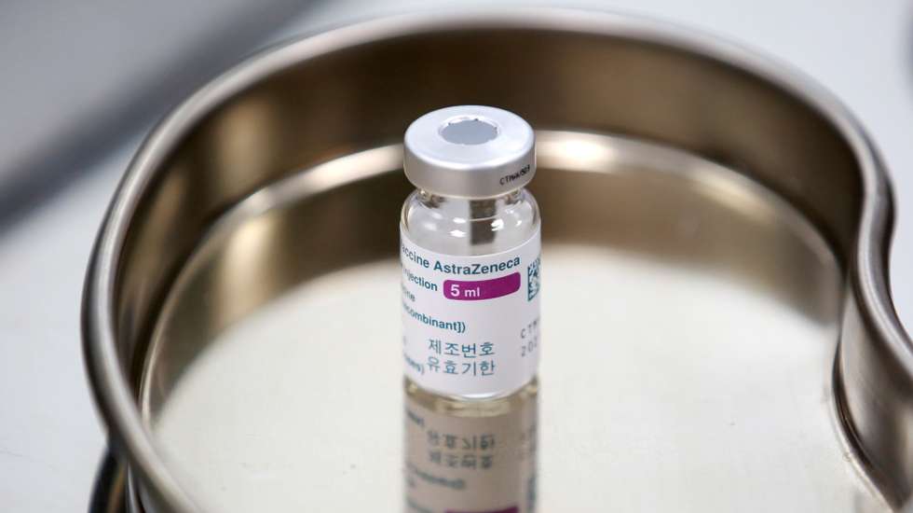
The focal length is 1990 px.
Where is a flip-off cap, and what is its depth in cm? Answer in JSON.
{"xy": [470, 152], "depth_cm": 31.5}
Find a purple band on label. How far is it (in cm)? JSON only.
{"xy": [481, 288], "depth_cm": 31.8}
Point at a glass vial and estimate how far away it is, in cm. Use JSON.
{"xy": [470, 254], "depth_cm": 32.4}
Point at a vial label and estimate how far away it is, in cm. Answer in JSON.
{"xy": [470, 319], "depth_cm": 32.0}
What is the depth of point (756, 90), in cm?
38.4
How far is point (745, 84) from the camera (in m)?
0.385
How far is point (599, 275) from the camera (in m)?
0.367
